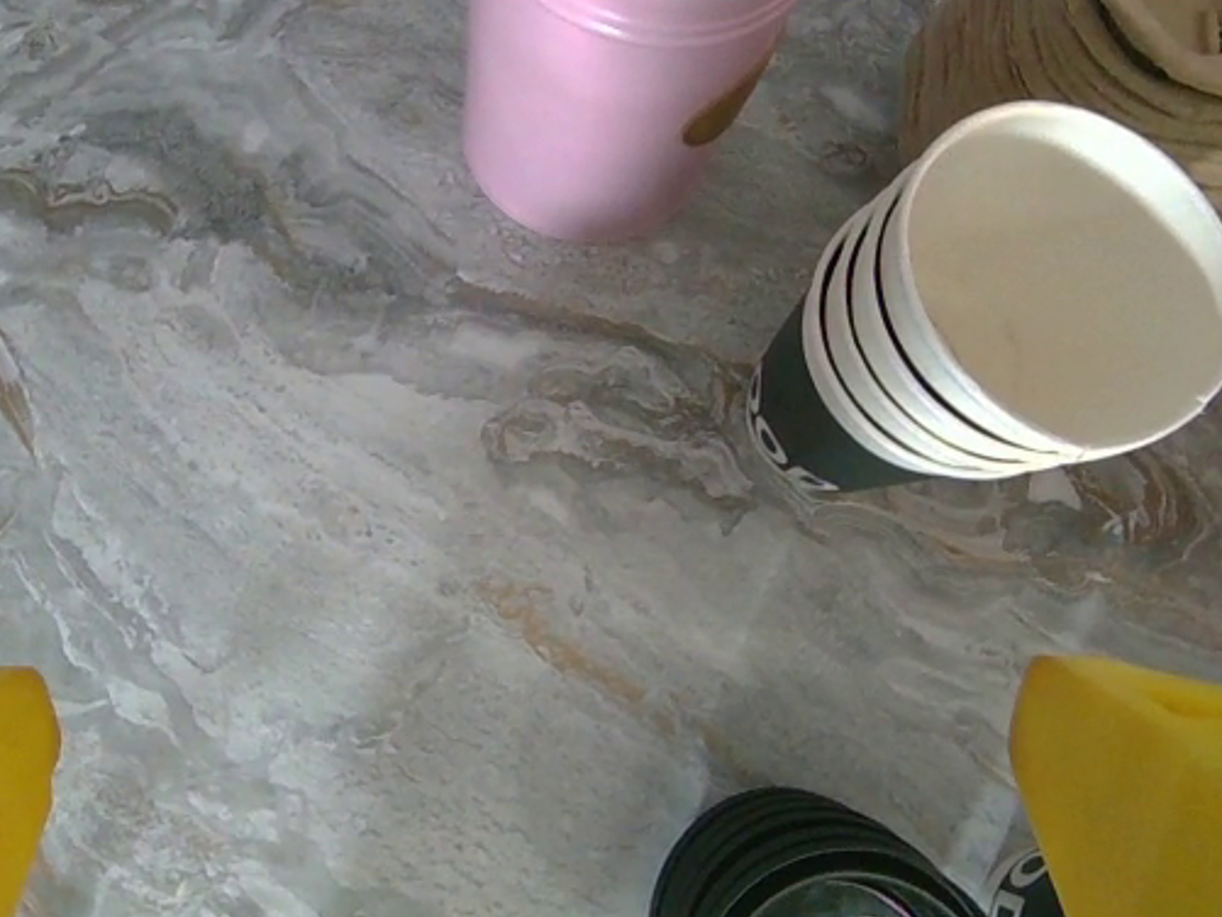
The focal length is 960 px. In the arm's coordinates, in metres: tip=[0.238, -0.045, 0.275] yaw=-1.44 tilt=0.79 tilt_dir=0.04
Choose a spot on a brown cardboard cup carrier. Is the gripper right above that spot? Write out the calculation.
Brown cardboard cup carrier: at (1128, 1)
Spot straight below the gripper: (462, 701)
Error right in the image ≈ 0.174 m
Error up in the image ≈ 0.181 m
Image right, in the arm's axes = (cos(yaw), sin(yaw)) = (cos(-1.44), sin(-1.44)) = (0.130, -0.991)
Image up, in the arm's axes = (-sin(yaw), cos(yaw)) = (0.991, 0.130)
Move = error right × image right + error up × image up = 0.174 × (0.130, -0.991) + 0.181 × (0.991, 0.130) = (0.202, -0.149) m
New position = tip + move = (0.238, -0.045) + (0.202, -0.149) = (0.440, -0.194) m
Length of the move = √(0.202² + (-0.149)²) = 0.251 m
Lined up (within 0.02 m)? 0.251 ≥ 0.02, so no
